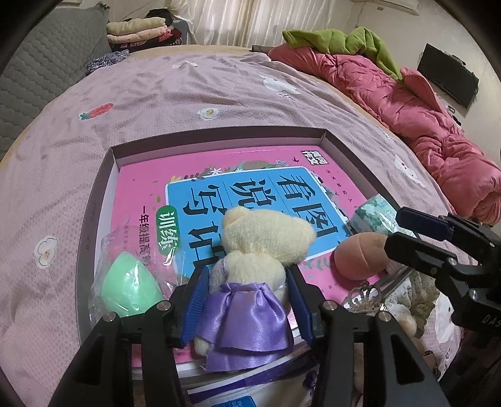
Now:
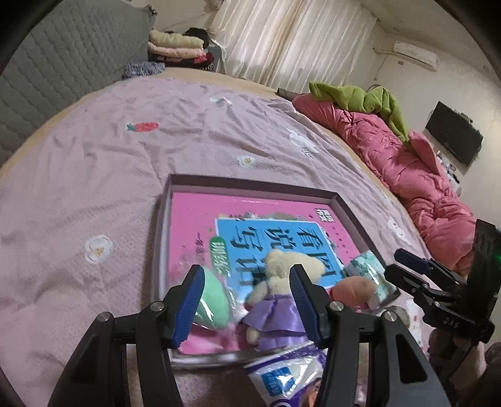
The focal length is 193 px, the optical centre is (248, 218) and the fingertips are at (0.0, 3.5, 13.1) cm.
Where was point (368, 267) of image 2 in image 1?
[380, 218]
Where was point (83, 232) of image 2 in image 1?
[35, 238]
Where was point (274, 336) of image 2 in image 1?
[227, 353]
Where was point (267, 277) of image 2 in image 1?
[225, 252]
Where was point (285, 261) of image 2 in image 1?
[250, 225]
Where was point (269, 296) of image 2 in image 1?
[223, 286]
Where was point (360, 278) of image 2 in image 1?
[372, 235]
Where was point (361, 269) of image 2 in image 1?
[371, 220]
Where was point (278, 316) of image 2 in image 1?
[232, 325]
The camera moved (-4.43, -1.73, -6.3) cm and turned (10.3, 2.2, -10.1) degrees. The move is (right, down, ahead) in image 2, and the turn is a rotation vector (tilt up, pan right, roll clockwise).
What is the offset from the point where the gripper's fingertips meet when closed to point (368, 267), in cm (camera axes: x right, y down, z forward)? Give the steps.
In image 1: (380, 218)
Lens distortion: too large to triangulate
Estimated depth ≈ 21.8 cm
Right of the camera ≈ 16.2 cm
Down from the camera ≈ 6.6 cm
Offset = (right, down, depth) − fingertips = (16.2, 6.6, 21.8) − (0.0, 3.5, 13.1) = (16.2, 3.1, 8.7) cm
Between the fingers? no
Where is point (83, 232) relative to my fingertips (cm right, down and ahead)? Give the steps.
In image 1: (35, 238)
Lens distortion: too large to triangulate
Estimated depth ≈ 15.4 cm
Right of the camera ≈ -18.2 cm
Down from the camera ≈ 1.5 cm
Offset = (right, down, depth) − fingertips = (-18.2, 1.5, 15.4) − (0.0, 3.5, 13.1) = (-18.2, -2.0, 2.3) cm
Between the fingers? no
